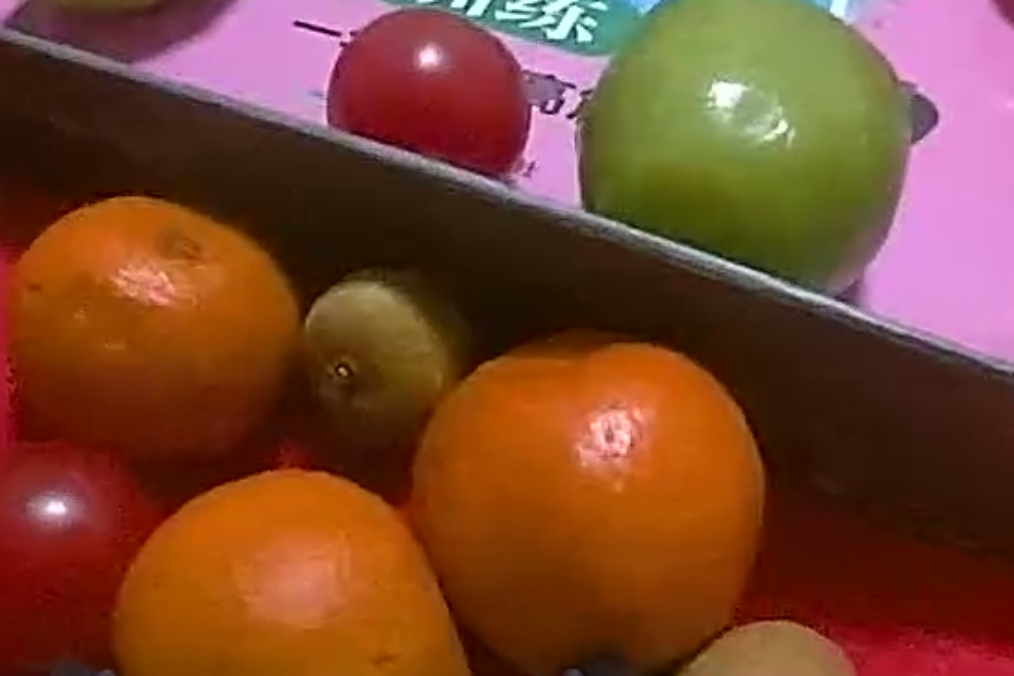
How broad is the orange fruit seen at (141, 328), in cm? 3.9 centimeters.
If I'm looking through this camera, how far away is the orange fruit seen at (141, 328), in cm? 13.7 centimeters.
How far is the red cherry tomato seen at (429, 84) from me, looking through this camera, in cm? 15.0 centimeters.
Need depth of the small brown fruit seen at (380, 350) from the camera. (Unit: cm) 14.1 centimeters.
